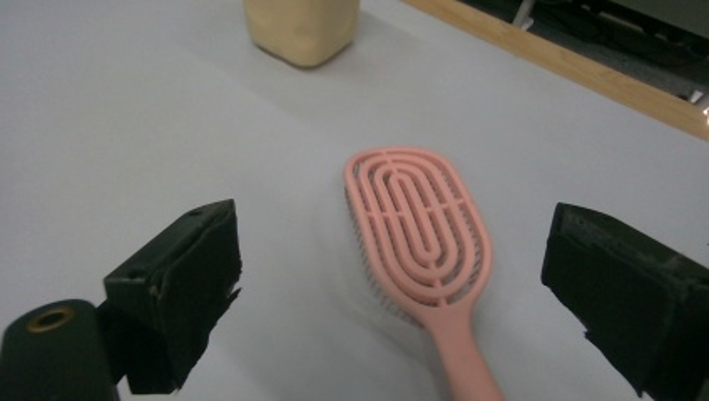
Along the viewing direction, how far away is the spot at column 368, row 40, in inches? The camera is 14.4 inches from the spot at column 368, row 40.
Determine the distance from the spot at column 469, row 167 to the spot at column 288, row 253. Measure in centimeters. Roughly 15.2 centimeters in a straight line.
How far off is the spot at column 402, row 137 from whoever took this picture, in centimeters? Somewhere near 29.3 centimeters.
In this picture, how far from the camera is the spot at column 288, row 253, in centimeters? The camera is 22.7 centimeters from the spot at column 288, row 253.
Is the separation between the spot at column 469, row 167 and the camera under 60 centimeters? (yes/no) yes
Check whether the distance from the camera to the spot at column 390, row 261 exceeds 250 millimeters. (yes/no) no
